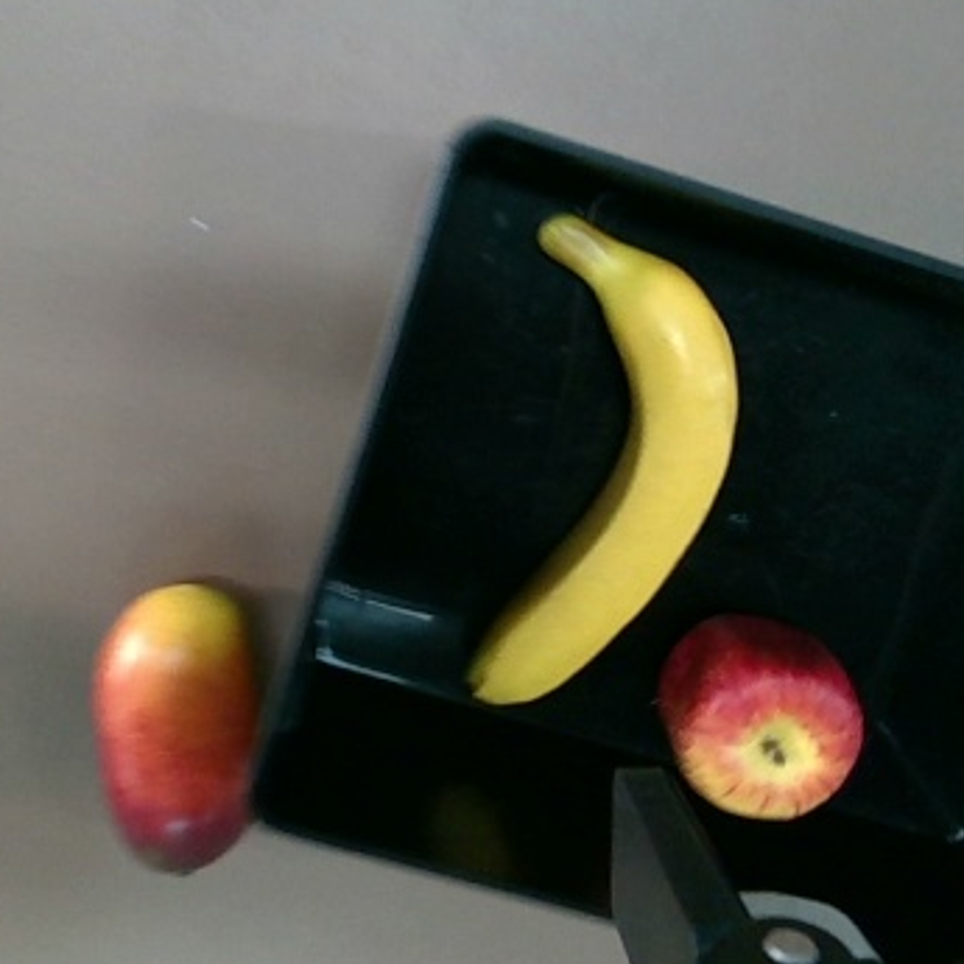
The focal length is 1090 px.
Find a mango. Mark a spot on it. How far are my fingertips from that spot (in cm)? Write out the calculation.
Where the fingertips would meet: at (301, 798), depth ≈ 16.4 cm
Mango: at (180, 722), depth ≈ 40.5 cm
Forward = object depth − fingertip depth = 40.5 − 16.4 = 24.1 cm
Right of the fingertips ≈ -6.0 cm
Down from the fingertips ≈ 6.2 cm
Distance = √(forward² + right² + down²) = √(24.1² + (-6.0)² + 6.2²) = 25.6 cm
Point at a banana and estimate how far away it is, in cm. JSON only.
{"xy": [627, 465], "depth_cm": 40.1}
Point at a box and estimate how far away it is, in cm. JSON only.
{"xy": [948, 434], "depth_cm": 41.8}
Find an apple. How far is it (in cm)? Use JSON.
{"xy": [758, 716], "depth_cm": 38.5}
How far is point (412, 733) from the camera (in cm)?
42.6
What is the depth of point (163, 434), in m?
0.429
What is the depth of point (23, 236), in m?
0.410
